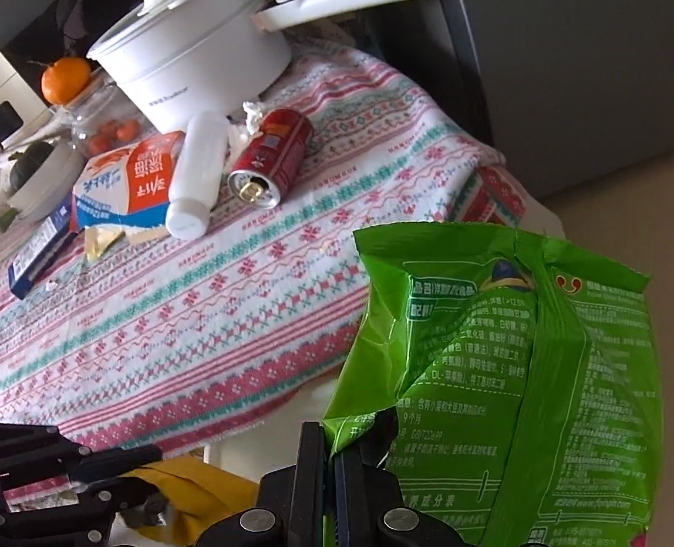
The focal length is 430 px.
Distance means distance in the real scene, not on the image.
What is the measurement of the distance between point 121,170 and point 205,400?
279 mm

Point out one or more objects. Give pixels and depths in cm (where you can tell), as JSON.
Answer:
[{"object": "yellow wrapper", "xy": [198, 496], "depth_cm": 18.8}, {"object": "table", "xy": [186, 320], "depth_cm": 34.3}, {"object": "green bag", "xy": [503, 379]}]

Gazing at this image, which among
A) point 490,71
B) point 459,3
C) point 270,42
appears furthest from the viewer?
point 270,42

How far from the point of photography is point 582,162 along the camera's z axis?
0.566 m

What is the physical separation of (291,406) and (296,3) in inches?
16.69

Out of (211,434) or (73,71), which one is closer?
(211,434)

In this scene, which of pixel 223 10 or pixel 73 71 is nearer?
pixel 223 10

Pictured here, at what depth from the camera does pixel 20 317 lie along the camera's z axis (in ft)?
1.566

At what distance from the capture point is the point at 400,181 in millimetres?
321

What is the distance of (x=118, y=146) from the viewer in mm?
641

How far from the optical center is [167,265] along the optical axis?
0.399 metres

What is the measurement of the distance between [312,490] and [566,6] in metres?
0.548

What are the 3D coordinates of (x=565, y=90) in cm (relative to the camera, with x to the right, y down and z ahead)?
(29.1, -24.2, 47.5)

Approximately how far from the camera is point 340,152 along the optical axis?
1.274 ft

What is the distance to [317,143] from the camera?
16.34 inches

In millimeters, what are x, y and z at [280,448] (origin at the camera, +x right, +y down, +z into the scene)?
(-47, 147, 348)

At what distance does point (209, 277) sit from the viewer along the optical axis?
362 mm

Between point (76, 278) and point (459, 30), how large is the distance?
1.754 feet
